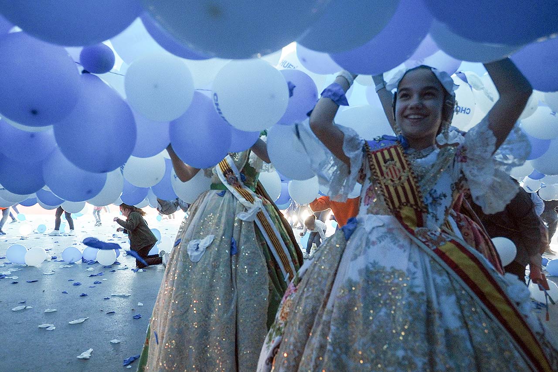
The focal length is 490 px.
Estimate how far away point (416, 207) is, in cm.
137.7
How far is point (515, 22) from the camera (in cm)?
101.8
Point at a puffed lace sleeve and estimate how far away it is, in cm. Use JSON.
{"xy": [491, 165], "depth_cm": 136.8}
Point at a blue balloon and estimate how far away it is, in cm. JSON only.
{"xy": [97, 129], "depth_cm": 157.1}
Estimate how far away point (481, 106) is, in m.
2.43
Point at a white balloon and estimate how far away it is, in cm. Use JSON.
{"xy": [467, 46], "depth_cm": 123.1}
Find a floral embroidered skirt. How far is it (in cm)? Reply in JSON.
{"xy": [215, 291], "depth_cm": 188.7}
